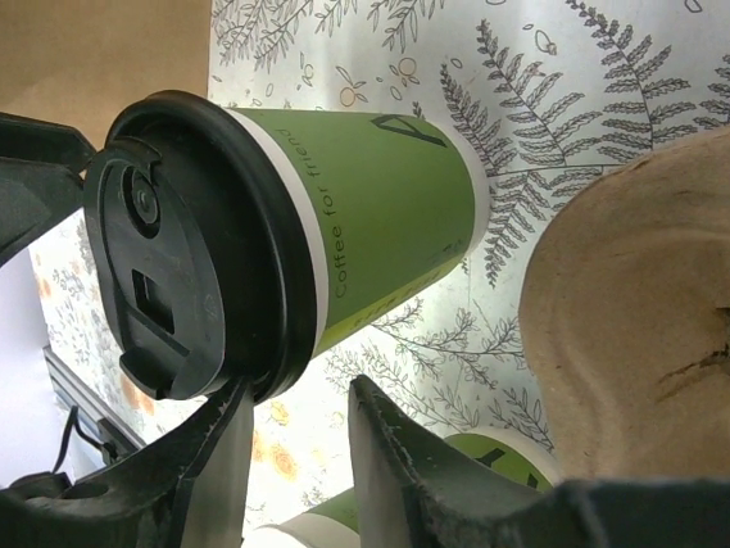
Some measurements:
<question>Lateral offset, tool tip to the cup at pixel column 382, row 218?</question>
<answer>Maybe 2.2 cm right.</answer>
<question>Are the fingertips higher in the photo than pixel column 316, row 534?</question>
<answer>Yes.</answer>
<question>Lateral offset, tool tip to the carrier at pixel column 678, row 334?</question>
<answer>Maybe 9.2 cm right.</answer>
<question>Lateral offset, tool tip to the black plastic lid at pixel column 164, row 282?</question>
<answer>Maybe 3.5 cm left.</answer>
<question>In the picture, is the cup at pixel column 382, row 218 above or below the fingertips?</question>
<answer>The cup at pixel column 382, row 218 appears above the fingertips in the picture.</answer>
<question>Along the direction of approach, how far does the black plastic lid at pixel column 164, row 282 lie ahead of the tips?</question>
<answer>About 1.7 cm.</answer>
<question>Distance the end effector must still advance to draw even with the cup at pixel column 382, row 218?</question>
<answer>About 3.4 cm.</answer>
